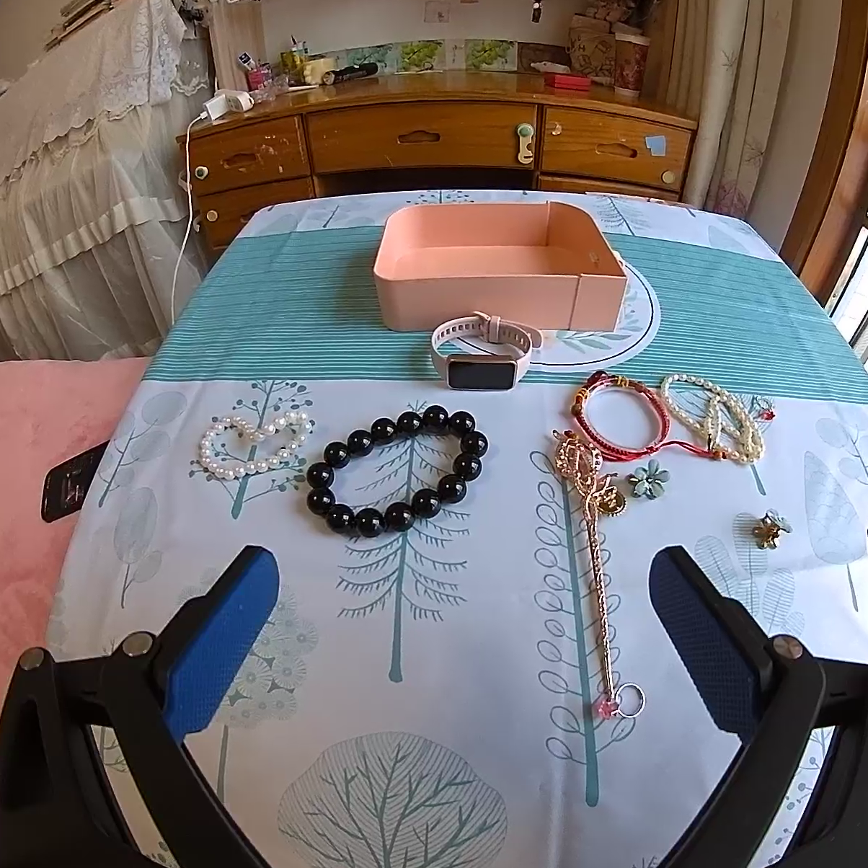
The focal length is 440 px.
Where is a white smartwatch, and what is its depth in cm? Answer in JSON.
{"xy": [464, 371], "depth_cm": 27.1}
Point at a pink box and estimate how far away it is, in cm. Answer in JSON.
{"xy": [445, 264], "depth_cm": 37.5}
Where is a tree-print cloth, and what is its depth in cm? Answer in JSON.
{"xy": [404, 719], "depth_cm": 16.4}
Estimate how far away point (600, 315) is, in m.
0.306
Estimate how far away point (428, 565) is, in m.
0.211
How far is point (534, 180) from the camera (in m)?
0.850
